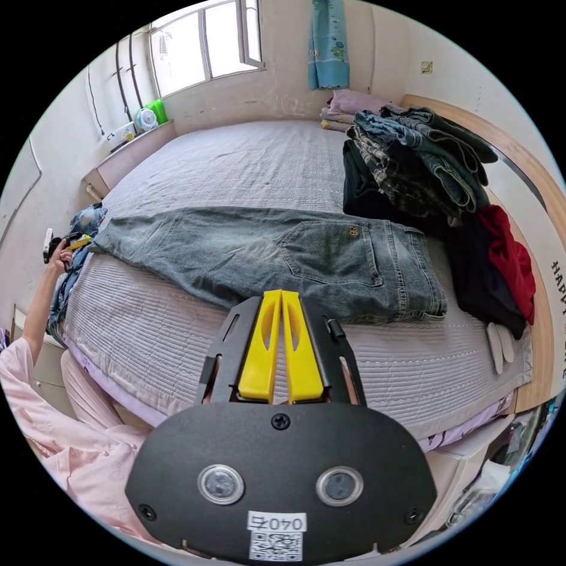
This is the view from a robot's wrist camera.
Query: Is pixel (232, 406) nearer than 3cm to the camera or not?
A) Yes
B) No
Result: B
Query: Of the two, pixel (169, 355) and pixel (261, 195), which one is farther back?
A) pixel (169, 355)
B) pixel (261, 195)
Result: B
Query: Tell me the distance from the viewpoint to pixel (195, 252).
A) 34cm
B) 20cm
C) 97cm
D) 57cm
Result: A
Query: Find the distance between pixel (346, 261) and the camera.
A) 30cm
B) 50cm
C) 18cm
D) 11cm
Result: A
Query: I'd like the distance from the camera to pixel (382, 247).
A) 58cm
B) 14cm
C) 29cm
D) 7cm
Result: C
